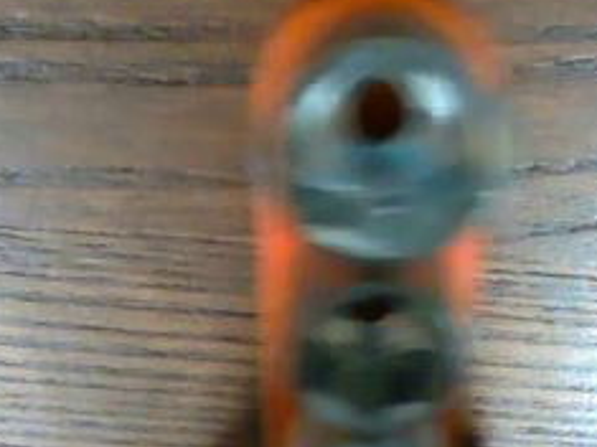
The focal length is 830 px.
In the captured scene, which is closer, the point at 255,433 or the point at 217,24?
the point at 217,24

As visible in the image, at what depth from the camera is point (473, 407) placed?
8.9cm

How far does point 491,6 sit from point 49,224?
46mm

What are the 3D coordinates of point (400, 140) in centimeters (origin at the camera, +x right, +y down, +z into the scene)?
(0.8, -0.7, 6.7)

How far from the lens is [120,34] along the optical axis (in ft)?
0.238

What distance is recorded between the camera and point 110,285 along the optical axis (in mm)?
84

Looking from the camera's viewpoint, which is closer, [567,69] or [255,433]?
[567,69]

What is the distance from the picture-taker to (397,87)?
65 millimetres

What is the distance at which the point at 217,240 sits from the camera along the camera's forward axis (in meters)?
0.081

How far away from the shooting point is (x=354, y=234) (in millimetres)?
70

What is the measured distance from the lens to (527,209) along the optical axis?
3.07 inches

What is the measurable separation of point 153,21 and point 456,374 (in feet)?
0.148

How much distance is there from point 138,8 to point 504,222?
0.039 metres

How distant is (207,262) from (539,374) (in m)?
0.037

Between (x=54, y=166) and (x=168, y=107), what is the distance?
0.042 ft

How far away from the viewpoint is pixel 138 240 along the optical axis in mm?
82

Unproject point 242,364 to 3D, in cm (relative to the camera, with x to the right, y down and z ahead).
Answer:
(-0.6, 1.5, 8.8)

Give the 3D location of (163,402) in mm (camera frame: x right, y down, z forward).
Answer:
(-14, 19, 91)

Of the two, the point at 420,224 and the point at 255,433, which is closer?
the point at 420,224

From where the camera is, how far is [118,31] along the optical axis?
0.072 meters
